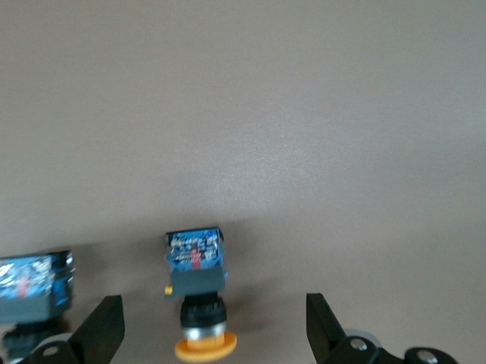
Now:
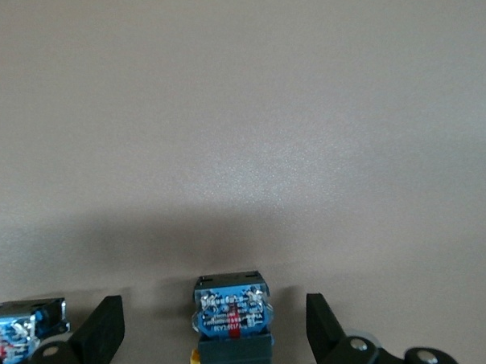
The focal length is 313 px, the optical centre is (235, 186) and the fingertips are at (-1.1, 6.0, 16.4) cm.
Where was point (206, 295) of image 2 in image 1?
[175, 238]
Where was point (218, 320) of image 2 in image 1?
[184, 256]
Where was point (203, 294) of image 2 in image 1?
[173, 238]
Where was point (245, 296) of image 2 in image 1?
[204, 238]
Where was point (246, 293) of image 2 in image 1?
[204, 236]
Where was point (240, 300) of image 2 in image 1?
[199, 241]
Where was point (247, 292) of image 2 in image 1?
[205, 236]
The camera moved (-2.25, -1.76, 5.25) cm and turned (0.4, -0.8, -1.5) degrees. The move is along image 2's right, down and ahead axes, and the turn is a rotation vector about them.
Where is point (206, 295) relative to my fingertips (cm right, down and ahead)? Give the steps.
Same point in image 1: (175, 238)
Lens distortion: small
Corrected for the turn = (175, 238) rotated by (-0.4, 0.8, 1.5) degrees = (178, 239)
Disparity in y = 239 - 295 = -56 px
Pixels from centre = 239 - 186 = 53 px
Depth = (focal length * move down - pixels from centre * move ahead) / disparity = (313 * (-1.76) - 53 * 5.25) / (-56) = (-550.88 - 278.25) / (-56) = -829.13 / (-56) = 14.8 cm
Right of the camera = (x - centre x) * depth / focal length = (206 - 235) * 14.8 / 313 = -1.4 cm
Down from the camera = (y - centre y) * depth / focal length = (295 - 186) * 14.8 / 313 = 5.2 cm
From the fingertips = (right, down, depth) - fingertips = (-1.4, 5.2, 14.8) - (-1.1, 6.0, 16.4) = (-0.3, -0.8, -1.6) cm
If I closed now, would that point be between the fingertips? yes
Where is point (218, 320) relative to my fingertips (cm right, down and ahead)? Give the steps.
Same point in image 1: (184, 256)
Lens distortion: small
Corrected for the turn = (184, 256) rotated by (-0.4, 0.8, 1.5) degrees = (187, 257)
Disparity in y = 257 - 320 = -63 px
Pixels from centre = 257 - 186 = 71 px
Depth = (focal length * move down - pixels from centre * move ahead) / disparity = (313 * (-1.76) - 71 * 5.25) / (-63) = (-550.88 - 372.75) / (-63) = -923.63 / (-63) = 14.7 cm
Right of the camera = (x - centre x) * depth / focal length = (218 - 235) * 14.7 / 313 = -0.8 cm
Down from the camera = (y - centre y) * depth / focal length = (320 - 186) * 14.7 / 313 = 6.3 cm
From the fingertips = (right, down, depth) - fingertips = (-0.8, 6.3, 14.7) - (-1.1, 6.0, 16.4) = (0.3, 0.3, -1.7) cm
If I closed now, would that point be between the fingertips? yes
